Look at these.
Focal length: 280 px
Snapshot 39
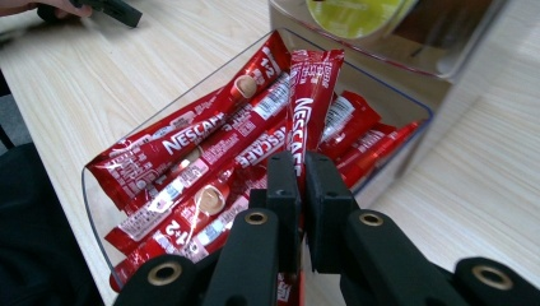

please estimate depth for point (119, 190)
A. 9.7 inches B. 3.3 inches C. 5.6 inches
C
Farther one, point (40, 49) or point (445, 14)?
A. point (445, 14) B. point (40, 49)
B
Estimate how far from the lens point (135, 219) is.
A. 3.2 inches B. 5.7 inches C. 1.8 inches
B
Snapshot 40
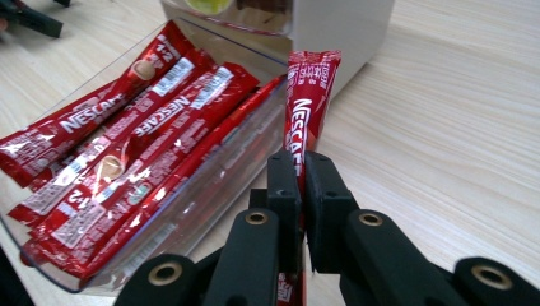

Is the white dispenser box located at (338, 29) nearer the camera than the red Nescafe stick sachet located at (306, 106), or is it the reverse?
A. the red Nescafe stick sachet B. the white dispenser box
A
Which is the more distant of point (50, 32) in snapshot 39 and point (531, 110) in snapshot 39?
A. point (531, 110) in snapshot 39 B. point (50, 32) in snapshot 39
B
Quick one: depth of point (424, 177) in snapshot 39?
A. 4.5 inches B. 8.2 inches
B
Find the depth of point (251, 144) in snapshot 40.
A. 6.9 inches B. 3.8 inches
A
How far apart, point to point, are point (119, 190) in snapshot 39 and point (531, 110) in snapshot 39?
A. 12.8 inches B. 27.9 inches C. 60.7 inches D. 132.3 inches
A
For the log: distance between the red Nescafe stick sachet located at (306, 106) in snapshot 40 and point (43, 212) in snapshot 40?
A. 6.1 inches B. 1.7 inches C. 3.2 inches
A
